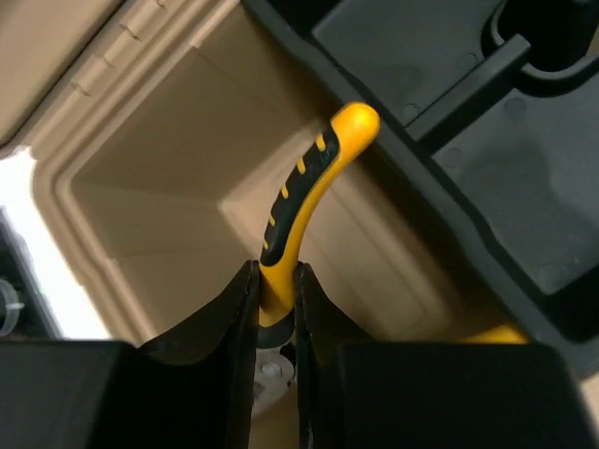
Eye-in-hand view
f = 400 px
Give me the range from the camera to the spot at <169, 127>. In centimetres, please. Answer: Roughly 23.7 centimetres.
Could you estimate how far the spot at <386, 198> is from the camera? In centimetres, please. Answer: Roughly 31.6 centimetres.
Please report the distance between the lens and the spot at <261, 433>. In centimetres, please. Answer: Roughly 21.5 centimetres.
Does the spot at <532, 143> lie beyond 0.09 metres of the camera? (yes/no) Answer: Yes.
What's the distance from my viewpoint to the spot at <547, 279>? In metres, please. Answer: Roughly 0.162 metres.
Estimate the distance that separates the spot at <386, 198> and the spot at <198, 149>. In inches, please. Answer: Roughly 5.8 inches.
